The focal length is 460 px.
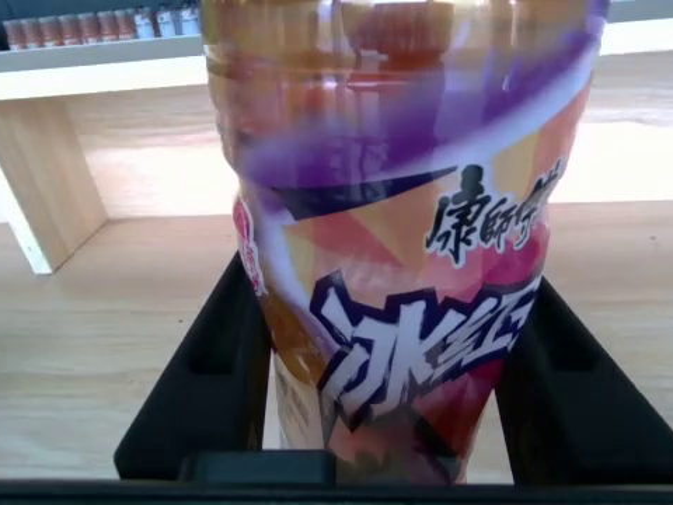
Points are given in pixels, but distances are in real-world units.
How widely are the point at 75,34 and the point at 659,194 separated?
194.7cm

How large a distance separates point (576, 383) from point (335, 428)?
0.046 metres

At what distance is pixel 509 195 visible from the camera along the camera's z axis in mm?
68

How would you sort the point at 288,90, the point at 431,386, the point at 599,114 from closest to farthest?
1. the point at 288,90
2. the point at 431,386
3. the point at 599,114

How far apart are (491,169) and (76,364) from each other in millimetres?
330

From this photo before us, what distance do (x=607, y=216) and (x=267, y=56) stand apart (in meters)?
0.413

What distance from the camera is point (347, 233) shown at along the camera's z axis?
0.225 feet

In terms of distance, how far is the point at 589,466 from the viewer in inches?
2.51

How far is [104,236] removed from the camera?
0.456m

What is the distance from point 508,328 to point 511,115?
4.0 cm

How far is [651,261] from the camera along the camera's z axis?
34.1 centimetres

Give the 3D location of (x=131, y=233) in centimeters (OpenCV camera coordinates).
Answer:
(-20.4, -1.8, 45.4)

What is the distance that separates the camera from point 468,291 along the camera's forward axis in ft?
0.243

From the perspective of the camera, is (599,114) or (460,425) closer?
(460,425)

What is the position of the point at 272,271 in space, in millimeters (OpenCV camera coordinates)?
(-11, 3, 79)

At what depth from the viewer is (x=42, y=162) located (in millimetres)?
415

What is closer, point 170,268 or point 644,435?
point 644,435

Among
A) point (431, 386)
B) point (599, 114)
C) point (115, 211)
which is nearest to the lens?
point (431, 386)

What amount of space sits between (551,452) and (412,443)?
0.028 m

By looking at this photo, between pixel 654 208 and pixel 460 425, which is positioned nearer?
pixel 460 425

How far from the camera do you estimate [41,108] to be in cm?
41.2

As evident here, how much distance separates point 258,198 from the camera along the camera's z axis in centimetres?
7.2

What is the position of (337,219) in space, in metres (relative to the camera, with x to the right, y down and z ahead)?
(0.000, -0.005, 0.068)
